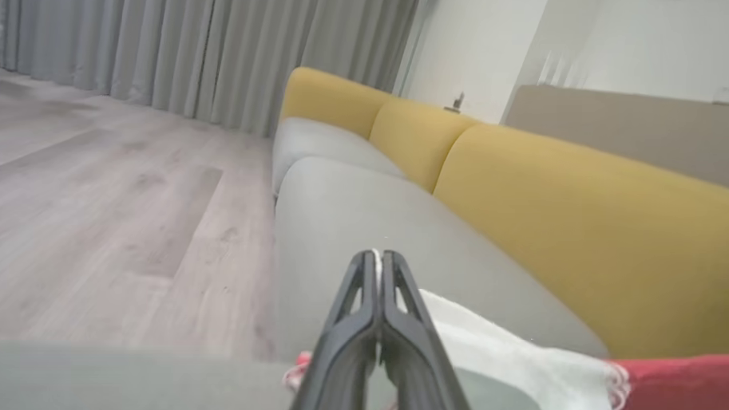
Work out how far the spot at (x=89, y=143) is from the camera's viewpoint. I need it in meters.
Approx. 1.96 m

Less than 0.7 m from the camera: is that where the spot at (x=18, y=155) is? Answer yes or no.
No

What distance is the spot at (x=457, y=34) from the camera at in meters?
Approx. 2.59 m

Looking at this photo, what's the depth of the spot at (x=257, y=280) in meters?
Approx. 1.21 m

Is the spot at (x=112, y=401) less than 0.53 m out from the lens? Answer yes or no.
Yes

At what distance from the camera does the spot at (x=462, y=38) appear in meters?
Approx. 2.50 m

